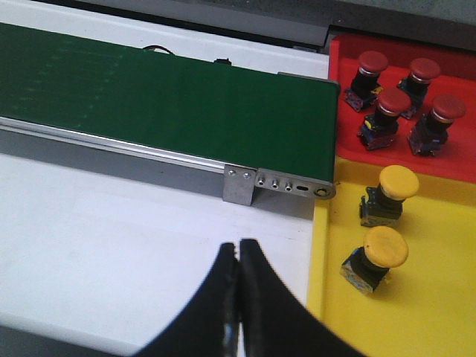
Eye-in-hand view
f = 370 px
Question: Identify which of the red button at pixel (372, 61) and the yellow tray at pixel (419, 315) is closer to the gripper's fingertips.
Answer: the yellow tray

Question: Assuming the small metal bracket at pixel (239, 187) stays put, should the yellow tray at pixel (419, 315) be carried down or up in the picture to reach it?
Answer: up

Question: Moving the red button at pixel (372, 61) toward the small metal bracket: is that a move to the left or to the right in this view?
Answer: left

Question: Which way does the yellow tray at pixel (419, 315) have to go in the picture to reach the yellow button at pixel (399, 181)? Up or down?
Answer: up

